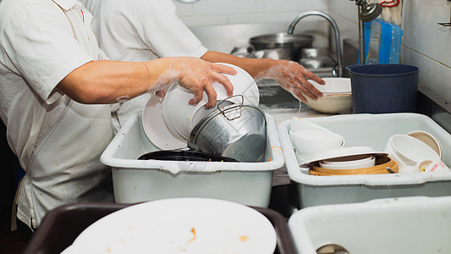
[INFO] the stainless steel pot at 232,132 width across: 0.20 m
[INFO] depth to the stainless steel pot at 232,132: 1.82 m
